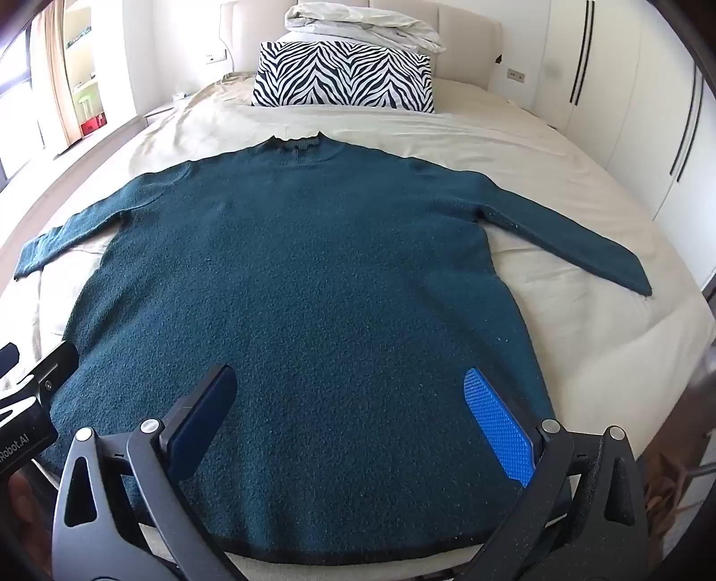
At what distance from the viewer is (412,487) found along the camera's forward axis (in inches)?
6.44

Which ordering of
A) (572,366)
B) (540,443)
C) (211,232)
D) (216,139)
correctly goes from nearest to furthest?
(540,443), (572,366), (211,232), (216,139)

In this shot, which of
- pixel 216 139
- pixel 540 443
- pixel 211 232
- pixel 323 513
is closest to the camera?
pixel 540 443

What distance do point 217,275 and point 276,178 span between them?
0.195 metres

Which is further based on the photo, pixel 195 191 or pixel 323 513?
pixel 195 191

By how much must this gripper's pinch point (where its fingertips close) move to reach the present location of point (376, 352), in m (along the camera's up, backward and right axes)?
(-0.017, -0.103, 0.020)

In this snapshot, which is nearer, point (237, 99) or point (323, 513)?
point (323, 513)

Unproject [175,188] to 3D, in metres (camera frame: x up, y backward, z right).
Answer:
(0.170, -0.376, -0.297)

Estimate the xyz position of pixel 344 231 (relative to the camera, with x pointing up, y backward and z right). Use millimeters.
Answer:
(69, -321, -9)

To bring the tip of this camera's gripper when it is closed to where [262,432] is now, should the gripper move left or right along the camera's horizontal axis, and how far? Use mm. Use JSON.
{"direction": "left", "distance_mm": 71}

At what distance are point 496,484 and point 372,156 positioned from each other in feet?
1.607

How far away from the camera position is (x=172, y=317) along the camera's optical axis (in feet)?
0.799

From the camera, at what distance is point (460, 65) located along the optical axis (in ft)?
4.330

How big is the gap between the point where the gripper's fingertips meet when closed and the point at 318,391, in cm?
9.8

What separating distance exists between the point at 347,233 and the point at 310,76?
29.85 inches

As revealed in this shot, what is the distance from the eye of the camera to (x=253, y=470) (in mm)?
166

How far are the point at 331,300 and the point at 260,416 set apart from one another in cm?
12.6

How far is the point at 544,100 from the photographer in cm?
145.4

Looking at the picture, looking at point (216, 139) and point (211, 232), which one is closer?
point (211, 232)

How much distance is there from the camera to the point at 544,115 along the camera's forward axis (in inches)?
59.60

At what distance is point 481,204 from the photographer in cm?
35.1

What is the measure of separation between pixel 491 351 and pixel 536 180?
51.2 centimetres

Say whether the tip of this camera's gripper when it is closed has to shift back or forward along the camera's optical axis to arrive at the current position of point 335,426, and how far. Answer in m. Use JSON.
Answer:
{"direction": "forward", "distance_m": 0.065}

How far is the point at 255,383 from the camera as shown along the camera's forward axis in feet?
0.696

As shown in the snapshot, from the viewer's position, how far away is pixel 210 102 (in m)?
0.879

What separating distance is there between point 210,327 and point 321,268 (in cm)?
12.9

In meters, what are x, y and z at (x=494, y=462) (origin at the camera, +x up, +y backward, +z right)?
(-0.140, -0.170, 0.115)
